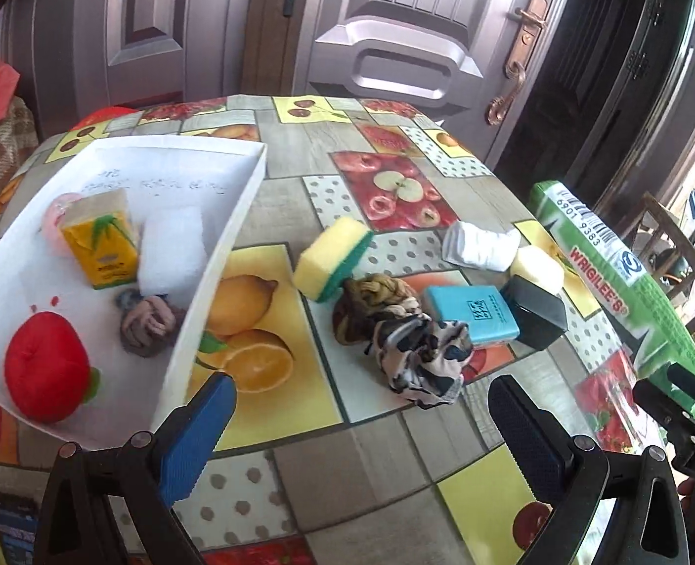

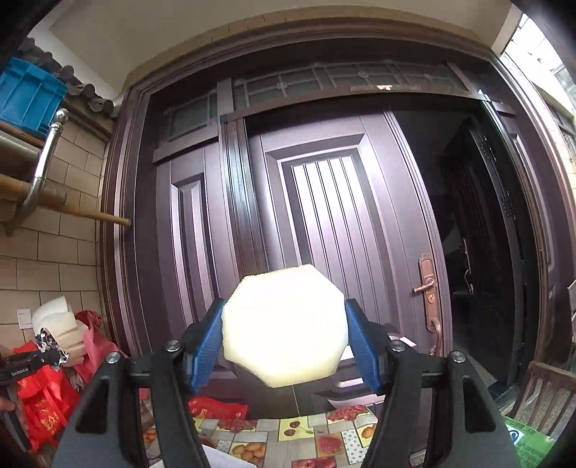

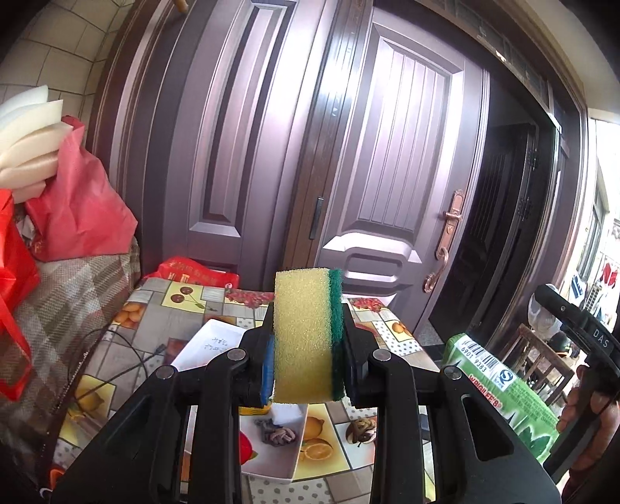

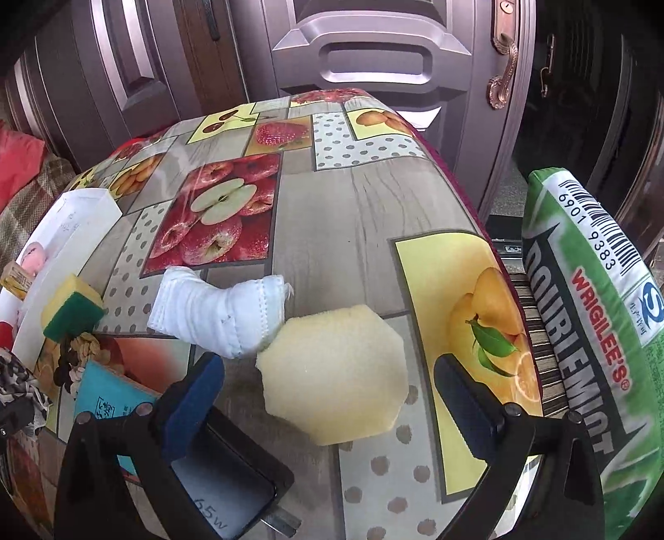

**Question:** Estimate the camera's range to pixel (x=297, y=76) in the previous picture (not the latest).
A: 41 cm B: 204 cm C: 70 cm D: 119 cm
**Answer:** C

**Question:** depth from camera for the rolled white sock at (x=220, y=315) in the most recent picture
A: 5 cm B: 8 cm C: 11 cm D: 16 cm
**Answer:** C

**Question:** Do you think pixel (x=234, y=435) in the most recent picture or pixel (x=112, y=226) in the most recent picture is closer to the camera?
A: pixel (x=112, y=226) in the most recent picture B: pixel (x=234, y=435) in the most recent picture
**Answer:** B

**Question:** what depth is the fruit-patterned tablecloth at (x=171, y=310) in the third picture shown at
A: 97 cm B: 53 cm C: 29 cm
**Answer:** B

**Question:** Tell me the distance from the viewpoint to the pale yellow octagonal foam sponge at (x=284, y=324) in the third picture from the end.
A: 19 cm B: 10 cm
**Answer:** B

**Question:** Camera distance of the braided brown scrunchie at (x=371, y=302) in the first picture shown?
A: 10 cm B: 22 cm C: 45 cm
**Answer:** B

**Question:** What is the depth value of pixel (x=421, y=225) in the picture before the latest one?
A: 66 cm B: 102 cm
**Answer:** B

